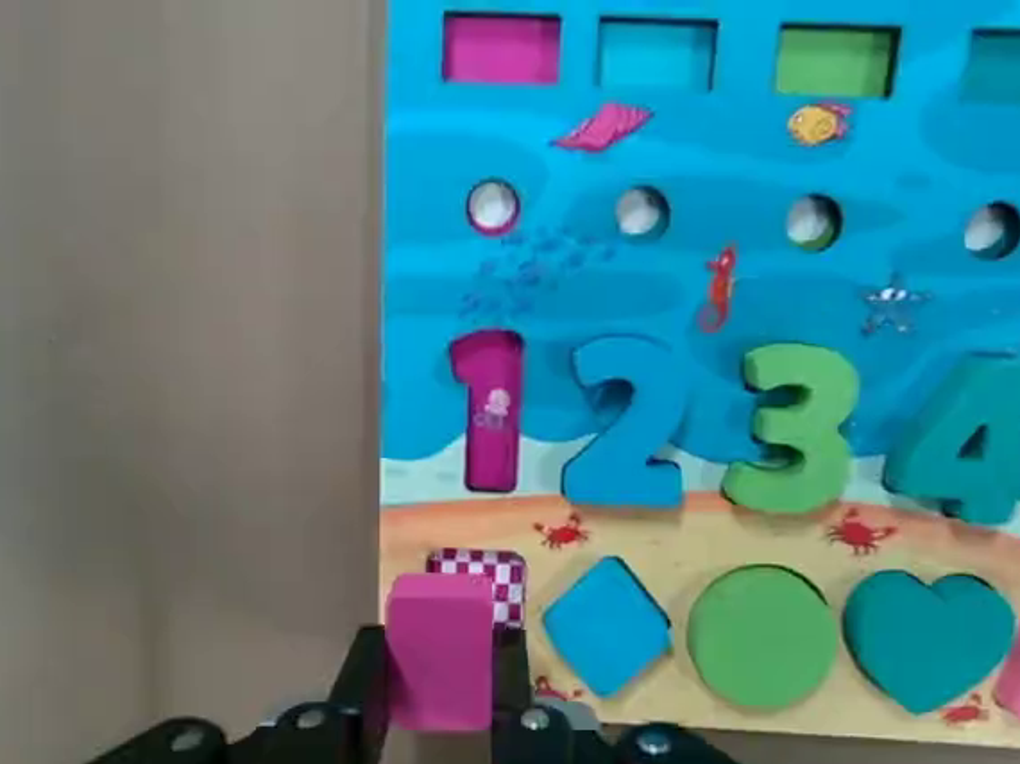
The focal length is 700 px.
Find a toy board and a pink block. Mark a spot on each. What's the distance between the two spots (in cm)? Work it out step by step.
Toy board: at (718, 251), depth ≈ 15.3 cm
Pink block: at (439, 616), depth ≈ 14.3 cm
Offset across the image ≈ 9.9 cm
Depth offset = 15.3 − 14.3 = 1.0 cm
Distance = √(offset across the image² + depth offset²) = √(9.9² + 1.0²) = 10.0 cm
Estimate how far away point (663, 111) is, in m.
0.147
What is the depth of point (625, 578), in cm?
16.8
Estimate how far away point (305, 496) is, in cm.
17.6
